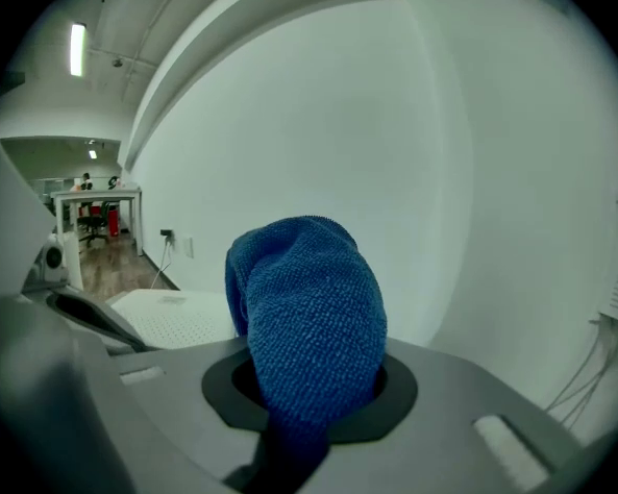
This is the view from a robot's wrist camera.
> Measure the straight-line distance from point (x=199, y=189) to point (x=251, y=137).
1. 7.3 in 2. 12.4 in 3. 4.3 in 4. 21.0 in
2
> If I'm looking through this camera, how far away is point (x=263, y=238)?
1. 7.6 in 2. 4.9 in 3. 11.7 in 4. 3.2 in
4
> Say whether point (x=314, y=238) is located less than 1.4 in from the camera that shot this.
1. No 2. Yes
1
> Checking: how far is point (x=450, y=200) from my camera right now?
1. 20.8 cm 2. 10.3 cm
1
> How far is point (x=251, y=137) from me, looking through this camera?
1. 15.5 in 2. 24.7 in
1
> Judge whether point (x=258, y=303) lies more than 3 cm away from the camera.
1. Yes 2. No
1
